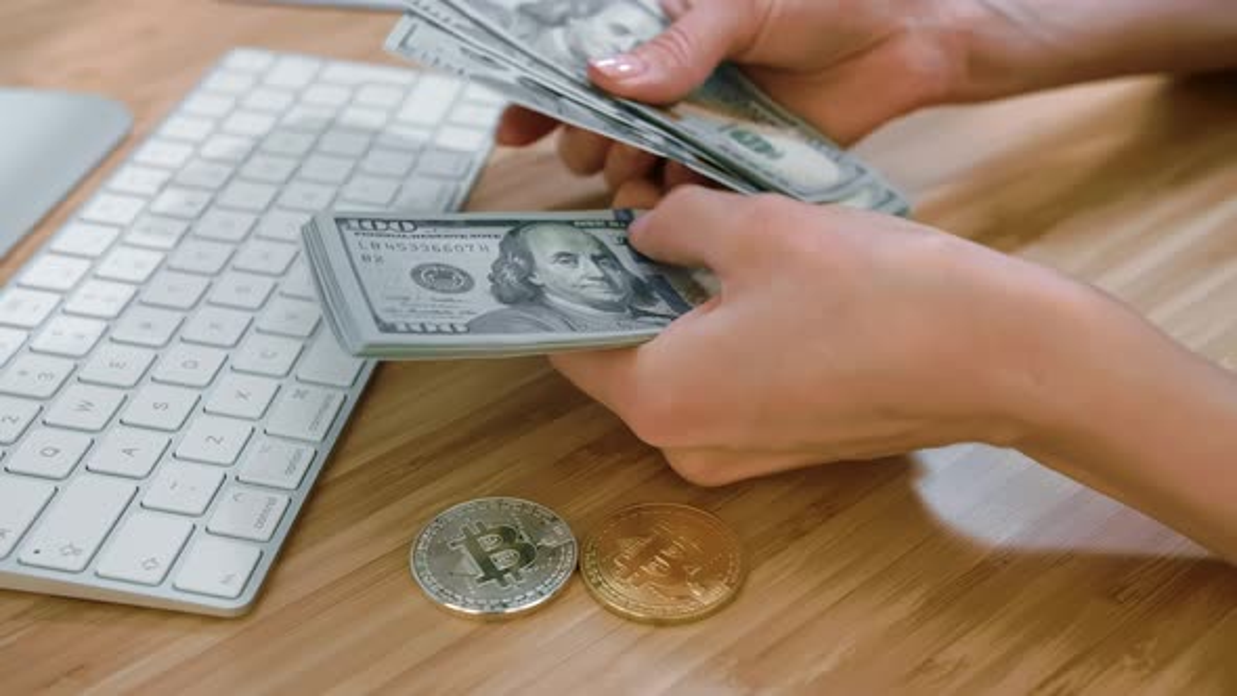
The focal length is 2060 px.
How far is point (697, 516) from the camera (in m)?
0.512
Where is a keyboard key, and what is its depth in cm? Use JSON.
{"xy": [78, 523], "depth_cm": 49.3}
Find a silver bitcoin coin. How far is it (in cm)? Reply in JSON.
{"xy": [493, 556], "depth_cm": 49.7}
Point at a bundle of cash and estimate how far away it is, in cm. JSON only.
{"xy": [489, 281], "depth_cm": 54.2}
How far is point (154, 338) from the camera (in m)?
0.555
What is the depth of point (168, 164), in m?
0.645
